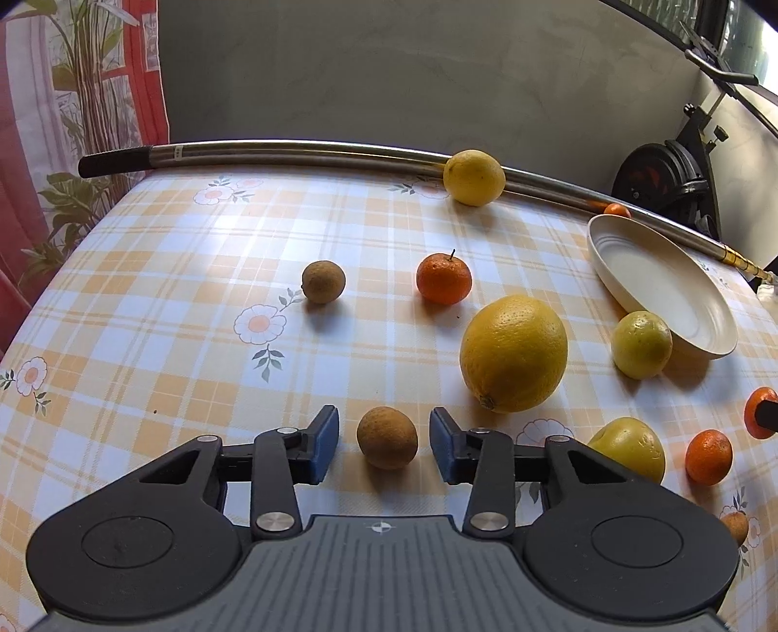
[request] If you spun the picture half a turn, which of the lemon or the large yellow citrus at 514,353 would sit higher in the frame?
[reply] The large yellow citrus
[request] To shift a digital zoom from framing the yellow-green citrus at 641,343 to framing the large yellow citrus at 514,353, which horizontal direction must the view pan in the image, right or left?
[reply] Left
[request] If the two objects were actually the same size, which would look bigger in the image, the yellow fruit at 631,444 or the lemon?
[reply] The yellow fruit
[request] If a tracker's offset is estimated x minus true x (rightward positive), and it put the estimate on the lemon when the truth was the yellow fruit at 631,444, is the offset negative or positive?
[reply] Negative
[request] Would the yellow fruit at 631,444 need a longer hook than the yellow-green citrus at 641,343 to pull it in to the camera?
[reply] No
